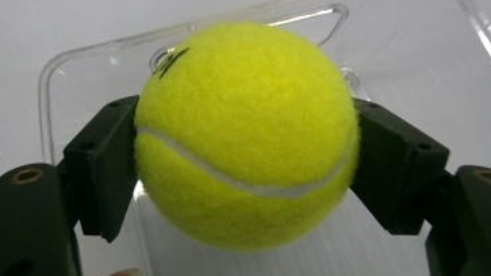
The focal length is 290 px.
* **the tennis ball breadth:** 0.066 m.
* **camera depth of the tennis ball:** 0.073 m.
